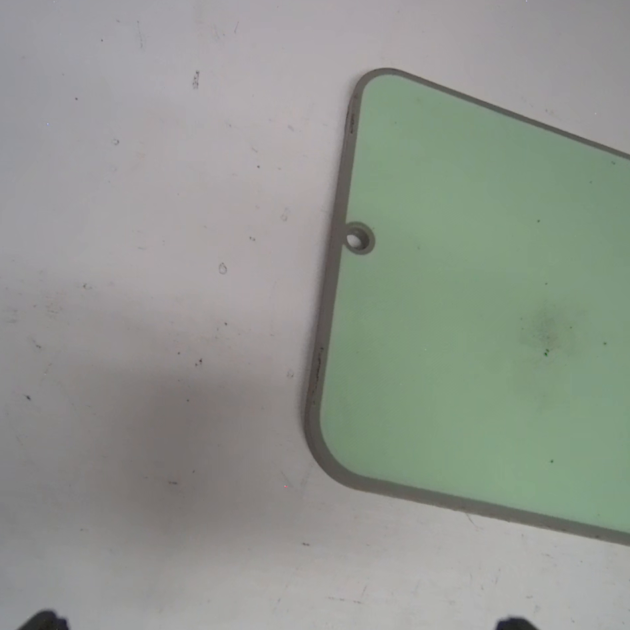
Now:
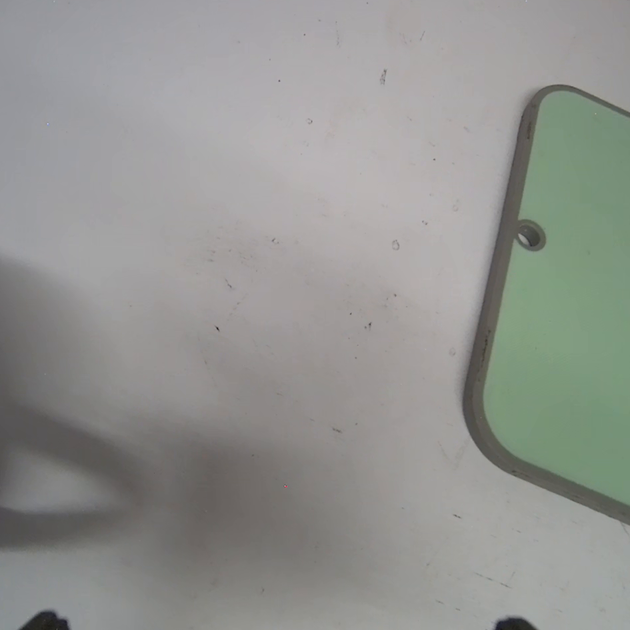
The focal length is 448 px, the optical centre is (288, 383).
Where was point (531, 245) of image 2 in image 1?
[361, 248]
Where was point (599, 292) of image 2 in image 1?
[431, 286]
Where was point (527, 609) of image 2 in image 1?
[381, 620]
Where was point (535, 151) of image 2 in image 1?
[360, 145]
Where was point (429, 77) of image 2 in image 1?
[246, 74]
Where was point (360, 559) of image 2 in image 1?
[208, 613]
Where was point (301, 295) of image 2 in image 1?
[121, 341]
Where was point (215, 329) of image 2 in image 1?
[25, 398]
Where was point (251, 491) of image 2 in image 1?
[82, 568]
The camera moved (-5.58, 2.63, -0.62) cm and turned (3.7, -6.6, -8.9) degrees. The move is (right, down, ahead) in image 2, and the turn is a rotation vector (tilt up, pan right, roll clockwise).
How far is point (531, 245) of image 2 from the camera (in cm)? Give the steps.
In image 1: (361, 248)
Lens distortion: small, but non-square pixels can throw off triangulation
Depth by eye ≈ 24.6 cm
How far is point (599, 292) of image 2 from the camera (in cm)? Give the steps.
In image 1: (431, 286)
Lens distortion: small
With the camera's turn undone = (431, 286) rotated by (-3.7, 6.6, 8.9) degrees = (500, 340)
Disparity in x = 500 − 599 = -99 px
Pixels from centre = 500 − 288 = 212 px
Depth = (focal length × move right − pixels from centre × move ahead) / disparity = (448 × (-5.58) − 212 × (-0.62)) / (-99) = (-2499.84 − (-131.44)) / (-99) = -2368.4 / (-99) = 23.9 cm
